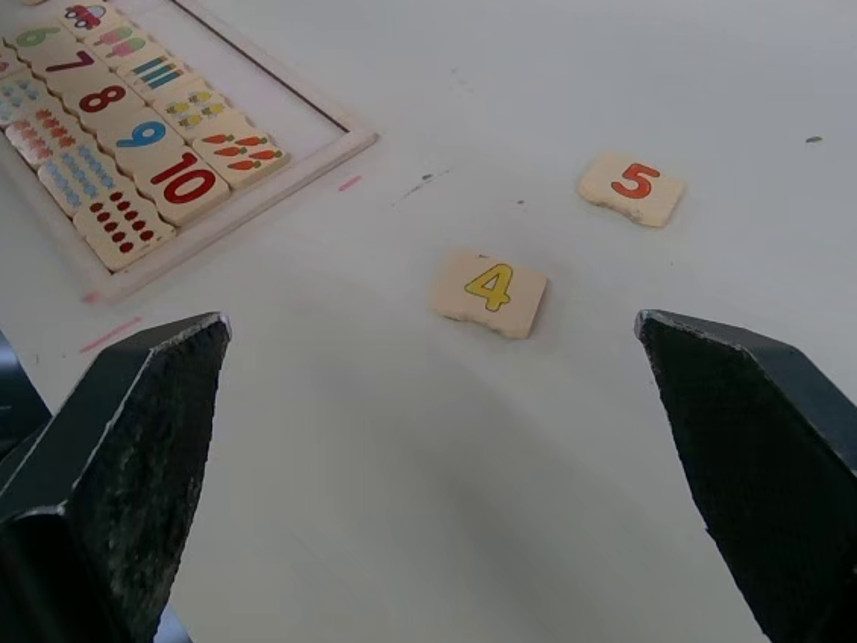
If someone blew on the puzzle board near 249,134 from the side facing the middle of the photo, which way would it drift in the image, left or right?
Left.
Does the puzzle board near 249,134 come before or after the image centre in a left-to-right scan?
Before.
